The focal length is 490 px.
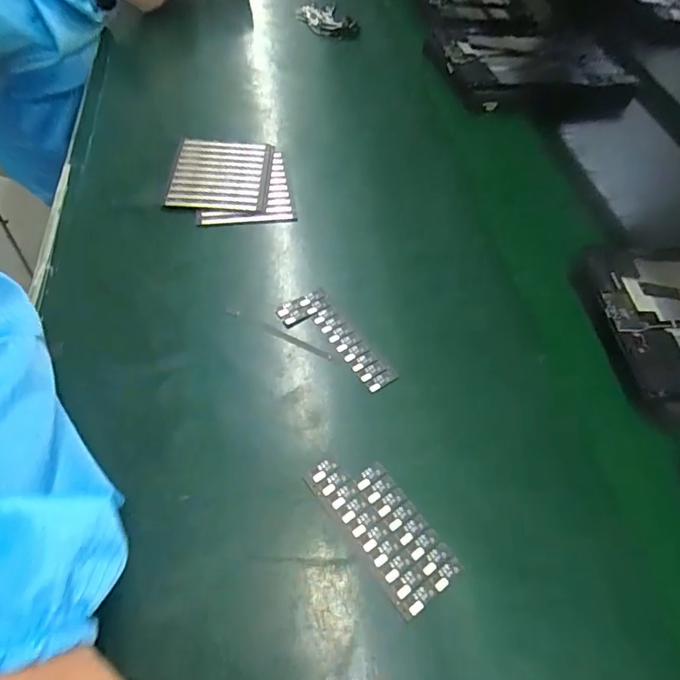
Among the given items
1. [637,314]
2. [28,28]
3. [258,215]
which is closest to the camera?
[637,314]

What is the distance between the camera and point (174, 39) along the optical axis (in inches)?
24.69

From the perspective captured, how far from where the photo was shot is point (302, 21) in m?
0.68

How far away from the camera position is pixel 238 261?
0.41m

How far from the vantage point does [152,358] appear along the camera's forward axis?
0.35 metres

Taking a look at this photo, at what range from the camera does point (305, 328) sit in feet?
1.23

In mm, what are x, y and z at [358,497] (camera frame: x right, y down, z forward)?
(11, 97, 302)

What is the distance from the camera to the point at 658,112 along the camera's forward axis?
80.7 centimetres

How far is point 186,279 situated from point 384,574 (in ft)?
0.86

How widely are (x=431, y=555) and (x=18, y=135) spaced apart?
32.25 inches

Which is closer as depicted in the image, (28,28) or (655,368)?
(655,368)

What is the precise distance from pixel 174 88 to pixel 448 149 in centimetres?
37.3

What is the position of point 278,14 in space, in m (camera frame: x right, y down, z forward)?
(-0.089, -0.474, 0.712)

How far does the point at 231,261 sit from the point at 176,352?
97 millimetres

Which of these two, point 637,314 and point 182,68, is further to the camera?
point 182,68

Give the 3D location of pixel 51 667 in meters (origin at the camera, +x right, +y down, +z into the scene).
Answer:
(-0.119, 0.135, 0.202)

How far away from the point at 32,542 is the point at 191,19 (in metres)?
0.69

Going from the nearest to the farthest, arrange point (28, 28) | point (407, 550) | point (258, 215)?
point (407, 550), point (258, 215), point (28, 28)

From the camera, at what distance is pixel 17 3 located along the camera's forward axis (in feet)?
1.72

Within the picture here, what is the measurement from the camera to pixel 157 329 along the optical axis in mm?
365

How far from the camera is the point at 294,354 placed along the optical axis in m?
0.36

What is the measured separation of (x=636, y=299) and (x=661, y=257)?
2.69 inches

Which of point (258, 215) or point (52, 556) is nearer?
point (52, 556)
